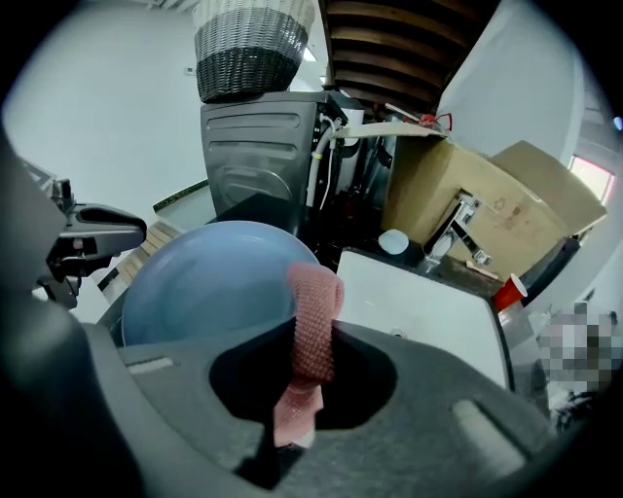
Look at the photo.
the point at (371, 269) → the plate seen at (204, 281) length: 0.282 m
the point at (274, 240) → the point at (435, 326) length: 0.314 m
the point at (183, 217) → the point at (378, 251) length: 1.822 m
the point at (434, 164) → the point at (355, 166) length: 1.144 m
the plate seen at (204, 281) observed depth: 0.188 m
